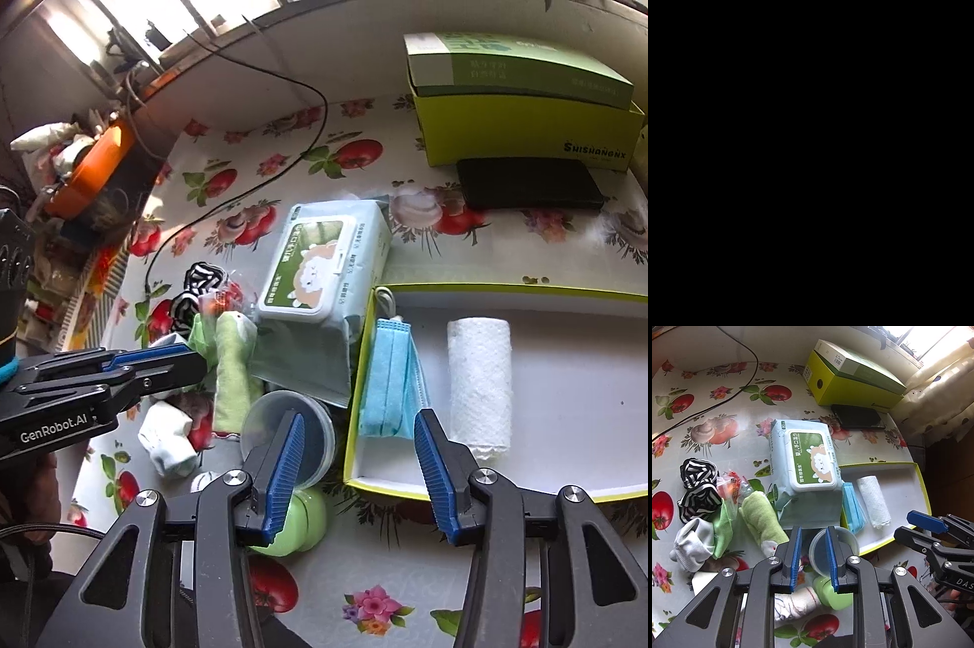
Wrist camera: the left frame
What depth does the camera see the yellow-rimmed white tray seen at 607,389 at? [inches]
7.2

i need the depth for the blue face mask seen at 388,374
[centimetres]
21.1

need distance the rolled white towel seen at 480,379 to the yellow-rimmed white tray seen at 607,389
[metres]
0.117

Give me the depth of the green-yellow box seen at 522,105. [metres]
0.205

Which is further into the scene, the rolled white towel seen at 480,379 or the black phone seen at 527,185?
black phone

